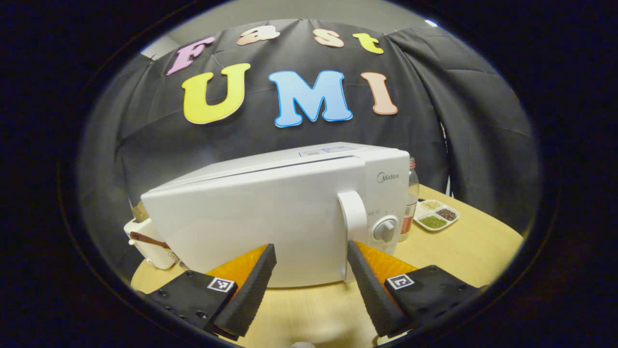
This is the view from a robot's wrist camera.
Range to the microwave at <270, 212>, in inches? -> 6.4
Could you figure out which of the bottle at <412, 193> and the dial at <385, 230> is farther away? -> bottle
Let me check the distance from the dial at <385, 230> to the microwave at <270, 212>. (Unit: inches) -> 6.2
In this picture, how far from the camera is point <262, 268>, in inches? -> 3.9
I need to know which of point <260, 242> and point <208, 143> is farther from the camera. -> point <208, 143>
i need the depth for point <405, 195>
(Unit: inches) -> 7.4
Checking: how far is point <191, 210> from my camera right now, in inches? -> 6.0
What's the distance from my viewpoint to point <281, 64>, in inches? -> 21.2
